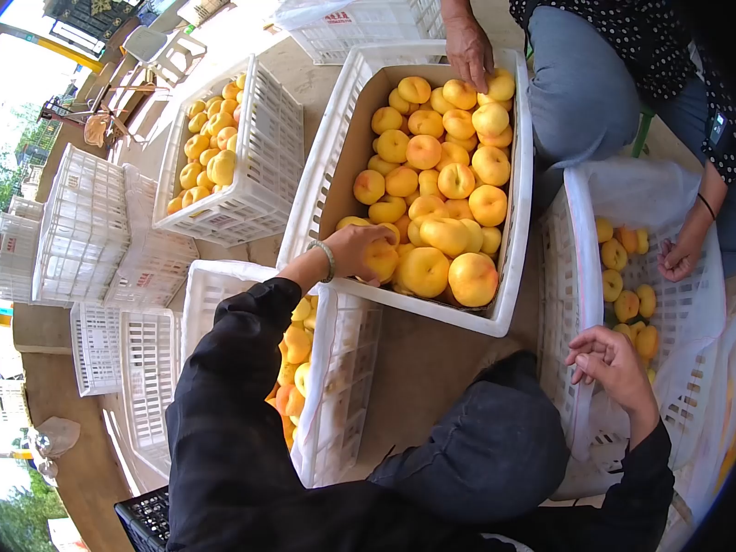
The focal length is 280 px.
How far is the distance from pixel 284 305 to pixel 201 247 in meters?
0.803

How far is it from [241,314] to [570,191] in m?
0.451

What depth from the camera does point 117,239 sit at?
0.606m

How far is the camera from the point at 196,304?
52.8 centimetres

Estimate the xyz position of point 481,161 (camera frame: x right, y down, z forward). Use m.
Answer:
(0.212, -0.209, 0.460)

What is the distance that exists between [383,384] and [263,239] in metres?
0.571

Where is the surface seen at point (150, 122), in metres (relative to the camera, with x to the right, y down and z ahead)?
(-1.463, -1.093, 1.300)

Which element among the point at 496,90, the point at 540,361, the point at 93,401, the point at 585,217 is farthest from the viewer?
the point at 93,401

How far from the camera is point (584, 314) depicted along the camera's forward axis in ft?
0.916

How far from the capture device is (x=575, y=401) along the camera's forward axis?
0.264 meters

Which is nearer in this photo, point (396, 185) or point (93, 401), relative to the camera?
point (396, 185)

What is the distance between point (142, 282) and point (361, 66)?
3.181 feet

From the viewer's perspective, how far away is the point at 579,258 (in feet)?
0.961

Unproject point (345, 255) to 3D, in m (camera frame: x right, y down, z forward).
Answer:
(-0.029, -0.028, 0.374)

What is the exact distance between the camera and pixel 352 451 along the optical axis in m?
0.633

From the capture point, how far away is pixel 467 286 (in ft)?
1.214

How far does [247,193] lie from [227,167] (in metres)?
0.076

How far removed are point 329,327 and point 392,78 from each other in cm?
54.3

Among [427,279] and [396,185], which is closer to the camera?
[427,279]

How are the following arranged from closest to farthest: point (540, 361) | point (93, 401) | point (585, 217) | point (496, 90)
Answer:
point (585, 217) < point (496, 90) < point (540, 361) < point (93, 401)

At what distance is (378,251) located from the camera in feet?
1.448

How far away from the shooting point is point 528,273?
55.7cm
